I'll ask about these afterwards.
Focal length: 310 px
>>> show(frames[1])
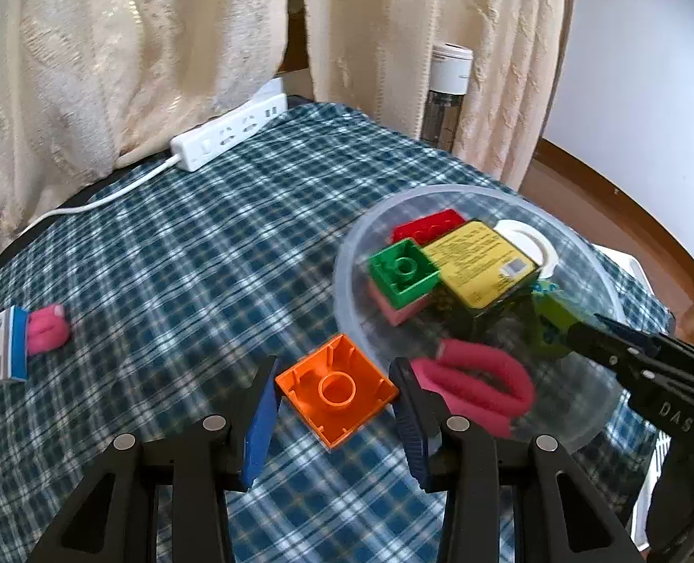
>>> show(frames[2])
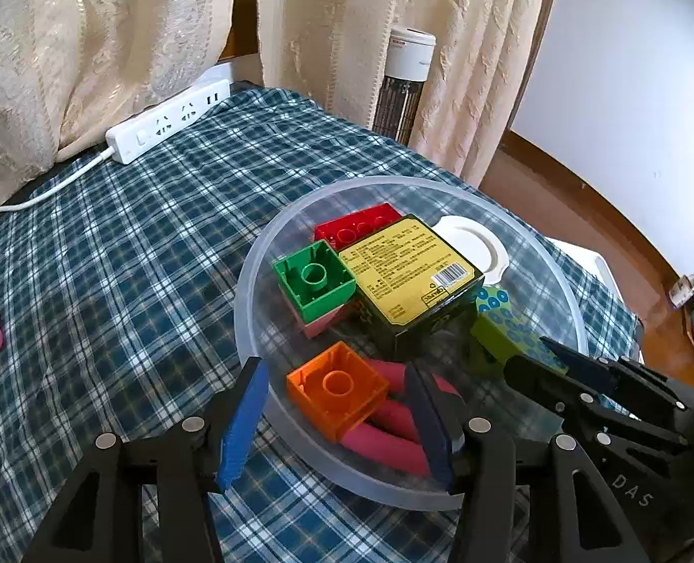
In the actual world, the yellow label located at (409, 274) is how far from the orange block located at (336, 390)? about 0.07 m
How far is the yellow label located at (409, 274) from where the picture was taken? about 0.16 m
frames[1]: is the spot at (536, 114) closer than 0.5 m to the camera no
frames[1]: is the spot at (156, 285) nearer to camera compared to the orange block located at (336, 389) no
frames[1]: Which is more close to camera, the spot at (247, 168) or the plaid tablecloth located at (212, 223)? the plaid tablecloth located at (212, 223)
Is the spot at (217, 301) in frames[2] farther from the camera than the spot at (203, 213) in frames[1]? no
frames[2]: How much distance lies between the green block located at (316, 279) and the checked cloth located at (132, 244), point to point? about 0.16 m
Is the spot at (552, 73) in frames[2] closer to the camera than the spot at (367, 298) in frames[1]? no
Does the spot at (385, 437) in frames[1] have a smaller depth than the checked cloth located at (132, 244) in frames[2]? yes
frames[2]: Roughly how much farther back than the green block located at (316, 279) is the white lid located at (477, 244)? about 0.06 m
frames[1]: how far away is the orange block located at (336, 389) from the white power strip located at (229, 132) about 0.37 m
